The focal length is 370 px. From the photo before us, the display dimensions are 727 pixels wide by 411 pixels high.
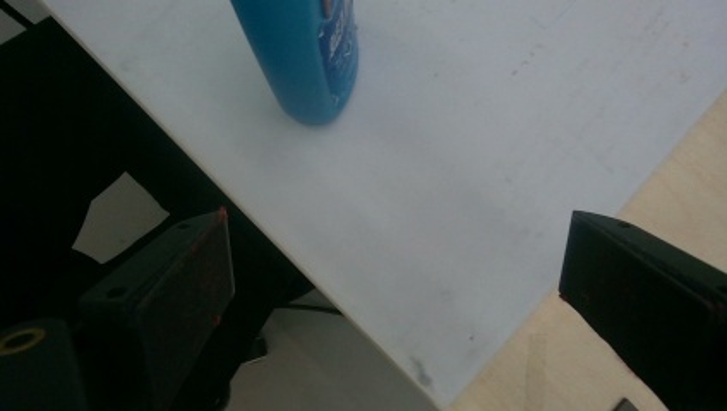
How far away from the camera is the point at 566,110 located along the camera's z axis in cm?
28.6

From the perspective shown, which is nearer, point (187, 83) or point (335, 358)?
point (187, 83)

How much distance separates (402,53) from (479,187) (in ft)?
0.411

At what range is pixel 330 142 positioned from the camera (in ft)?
0.976

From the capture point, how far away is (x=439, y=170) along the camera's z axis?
287 millimetres

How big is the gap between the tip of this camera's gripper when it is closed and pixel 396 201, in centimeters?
17.5

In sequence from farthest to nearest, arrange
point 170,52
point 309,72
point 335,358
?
point 335,358
point 170,52
point 309,72

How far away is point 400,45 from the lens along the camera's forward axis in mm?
304

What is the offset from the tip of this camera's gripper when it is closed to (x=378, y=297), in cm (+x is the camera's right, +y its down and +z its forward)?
(0.2, 6.2, 16.7)

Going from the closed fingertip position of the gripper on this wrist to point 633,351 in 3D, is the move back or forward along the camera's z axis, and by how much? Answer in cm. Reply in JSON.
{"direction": "back", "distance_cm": 3.6}

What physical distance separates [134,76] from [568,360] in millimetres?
415

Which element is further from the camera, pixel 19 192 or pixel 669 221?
pixel 19 192

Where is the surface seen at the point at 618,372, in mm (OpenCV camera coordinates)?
(181, 119, 262)

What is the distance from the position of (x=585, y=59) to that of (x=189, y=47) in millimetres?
326

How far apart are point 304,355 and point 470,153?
810 mm

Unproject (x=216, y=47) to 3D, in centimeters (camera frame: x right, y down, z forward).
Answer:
(-12.5, -13.5, 31.6)

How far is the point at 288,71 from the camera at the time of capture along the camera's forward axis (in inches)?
8.92

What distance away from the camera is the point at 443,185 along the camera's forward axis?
0.935ft

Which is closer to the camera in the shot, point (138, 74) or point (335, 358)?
point (138, 74)

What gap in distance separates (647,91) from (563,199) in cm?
10.7

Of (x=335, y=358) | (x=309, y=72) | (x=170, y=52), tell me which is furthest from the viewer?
(x=335, y=358)

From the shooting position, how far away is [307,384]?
93.2cm

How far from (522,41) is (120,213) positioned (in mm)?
986

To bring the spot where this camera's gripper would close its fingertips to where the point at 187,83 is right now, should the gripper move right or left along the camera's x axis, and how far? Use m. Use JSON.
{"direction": "left", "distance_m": 0.157}

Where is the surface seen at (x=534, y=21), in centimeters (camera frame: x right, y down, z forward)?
(13.8, -14.8, 29.9)

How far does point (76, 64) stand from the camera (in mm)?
403

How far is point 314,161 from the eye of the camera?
0.972ft
